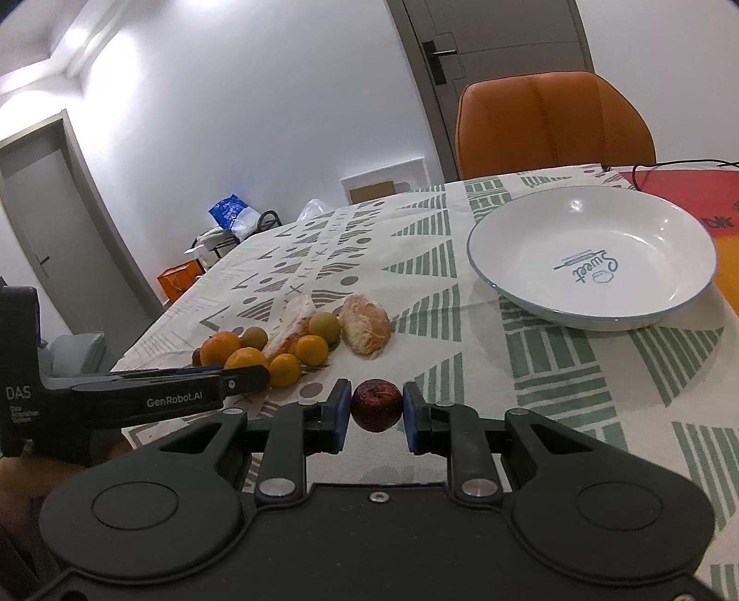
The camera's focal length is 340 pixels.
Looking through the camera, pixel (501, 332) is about 22 cm away.
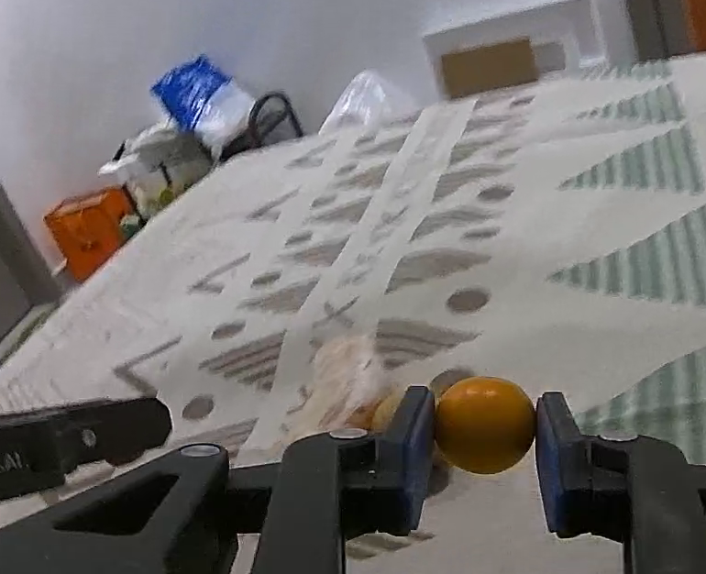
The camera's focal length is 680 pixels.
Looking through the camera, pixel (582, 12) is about 148 cm away.
